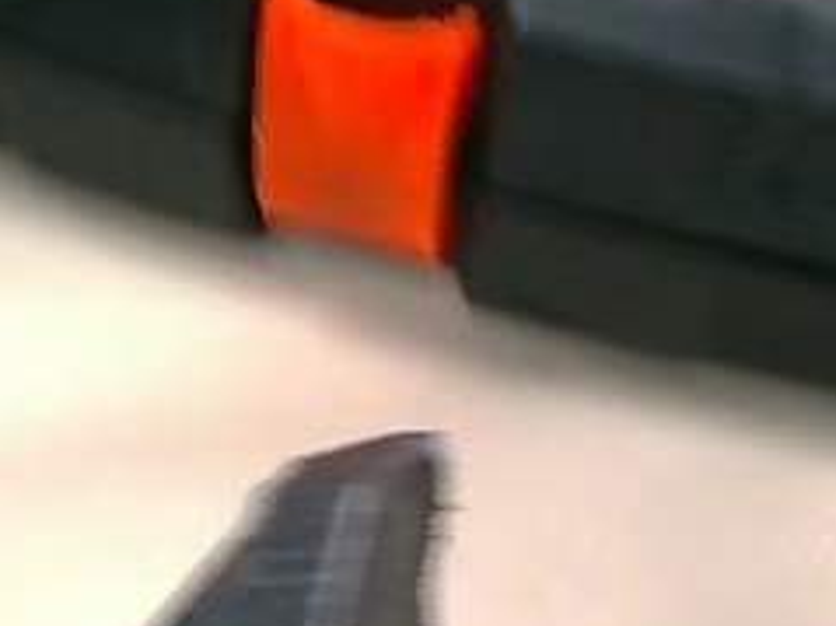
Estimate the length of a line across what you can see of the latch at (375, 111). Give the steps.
Physical size ~ 3.0 cm
Endpoints: (258, 91), (461, 126)
Size in pixels = sqrt((461 - 258)**2 + (126 - 91)**2) = 206 px
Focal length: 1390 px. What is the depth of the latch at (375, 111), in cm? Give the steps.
Distance = focal length * physical size / size in pixels = 1390 * 3.0 / 206 = 20.2 cm
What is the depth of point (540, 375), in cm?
21.5
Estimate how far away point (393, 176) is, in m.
0.198
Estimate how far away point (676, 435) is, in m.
0.212
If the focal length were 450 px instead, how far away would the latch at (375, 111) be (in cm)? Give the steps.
Distance = focal length * physical size / size in pixels = 450 * 3.0 / 206 = 6.6 cm
